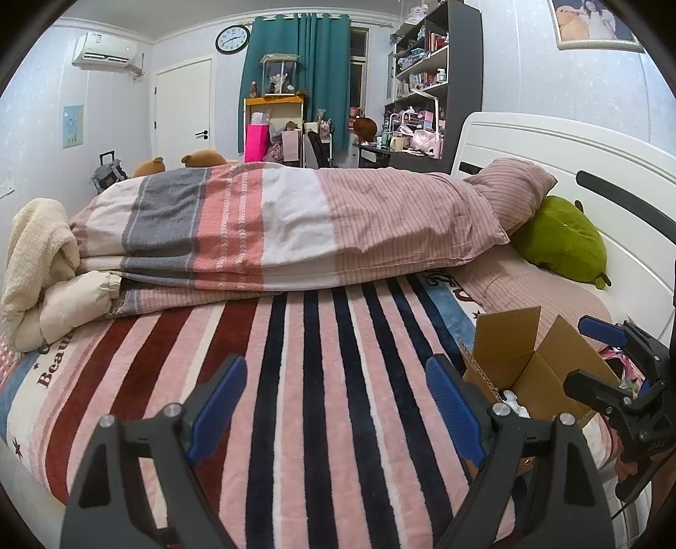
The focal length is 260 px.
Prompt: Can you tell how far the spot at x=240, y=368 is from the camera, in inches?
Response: Somewhere near 4.3 in.

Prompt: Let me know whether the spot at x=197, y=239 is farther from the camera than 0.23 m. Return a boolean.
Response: true

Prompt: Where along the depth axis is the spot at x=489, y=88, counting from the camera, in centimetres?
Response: 100.3 cm, roughly.

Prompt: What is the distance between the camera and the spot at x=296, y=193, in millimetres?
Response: Approximately 604 mm.

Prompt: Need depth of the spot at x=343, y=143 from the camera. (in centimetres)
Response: That's 251.9 cm.

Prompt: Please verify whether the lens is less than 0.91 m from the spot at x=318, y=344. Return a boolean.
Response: true

